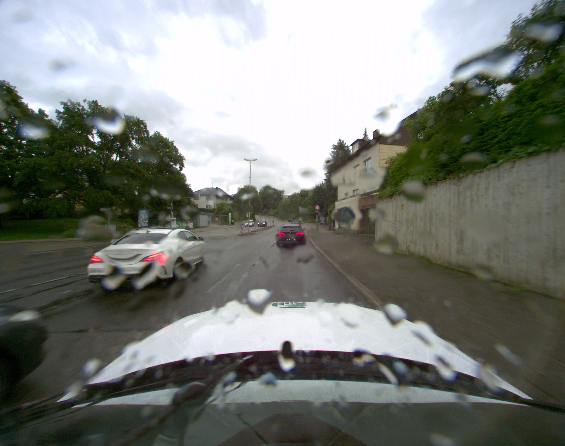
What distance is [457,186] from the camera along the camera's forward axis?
6.10m

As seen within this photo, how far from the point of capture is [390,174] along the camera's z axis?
11463 mm

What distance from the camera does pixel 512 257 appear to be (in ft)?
14.9

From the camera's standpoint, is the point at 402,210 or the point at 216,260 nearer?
the point at 216,260

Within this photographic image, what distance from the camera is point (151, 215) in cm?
3998

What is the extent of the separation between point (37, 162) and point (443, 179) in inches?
1381

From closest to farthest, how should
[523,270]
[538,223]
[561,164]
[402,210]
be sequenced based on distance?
[561,164], [538,223], [523,270], [402,210]

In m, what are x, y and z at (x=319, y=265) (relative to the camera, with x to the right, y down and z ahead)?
(1.17, 1.51, 7.39)

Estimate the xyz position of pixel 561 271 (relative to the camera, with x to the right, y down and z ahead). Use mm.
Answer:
(4827, 860, 3706)

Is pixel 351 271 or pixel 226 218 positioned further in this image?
pixel 226 218

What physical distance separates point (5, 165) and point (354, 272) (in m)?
37.6

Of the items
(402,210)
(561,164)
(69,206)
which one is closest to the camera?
(561,164)

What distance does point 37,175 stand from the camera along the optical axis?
881 inches

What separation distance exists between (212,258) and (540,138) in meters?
10.1

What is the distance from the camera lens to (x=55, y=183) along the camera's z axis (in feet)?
77.9

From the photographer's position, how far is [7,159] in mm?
25582

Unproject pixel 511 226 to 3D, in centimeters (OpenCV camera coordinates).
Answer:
(485, 11, 457)

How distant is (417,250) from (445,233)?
161cm

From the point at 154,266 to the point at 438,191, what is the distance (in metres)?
8.47

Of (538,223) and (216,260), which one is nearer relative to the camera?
(538,223)

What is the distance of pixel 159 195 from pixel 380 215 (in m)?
36.3

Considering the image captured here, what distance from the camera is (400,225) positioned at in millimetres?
9251

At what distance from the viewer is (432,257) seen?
7150 millimetres
